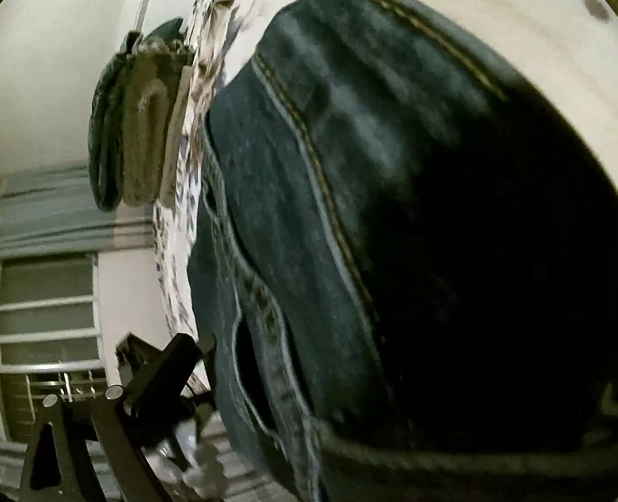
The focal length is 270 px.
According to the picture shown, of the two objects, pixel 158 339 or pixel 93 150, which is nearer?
pixel 93 150

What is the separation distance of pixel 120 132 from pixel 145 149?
59 millimetres

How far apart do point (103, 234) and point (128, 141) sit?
1717 millimetres

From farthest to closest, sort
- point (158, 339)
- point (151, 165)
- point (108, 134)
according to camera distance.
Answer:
point (158, 339)
point (151, 165)
point (108, 134)

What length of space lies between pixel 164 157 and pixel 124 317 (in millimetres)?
1594

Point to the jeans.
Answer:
[348, 225]

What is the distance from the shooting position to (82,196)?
1.512m

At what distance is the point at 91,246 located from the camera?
1.449m

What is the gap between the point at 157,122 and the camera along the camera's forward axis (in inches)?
13.24

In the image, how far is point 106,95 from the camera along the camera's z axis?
25.1 centimetres

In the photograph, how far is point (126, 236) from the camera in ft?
5.287

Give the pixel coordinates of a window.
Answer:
[44, 311]

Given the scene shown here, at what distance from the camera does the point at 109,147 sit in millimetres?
315

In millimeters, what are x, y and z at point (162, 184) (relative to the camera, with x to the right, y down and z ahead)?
(-272, -127, 428)

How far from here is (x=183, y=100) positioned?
0.311 m

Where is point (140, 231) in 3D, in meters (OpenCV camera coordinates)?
(-1.255, -0.157, 1.681)

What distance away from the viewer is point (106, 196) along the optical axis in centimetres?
38.1

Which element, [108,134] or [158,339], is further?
[158,339]
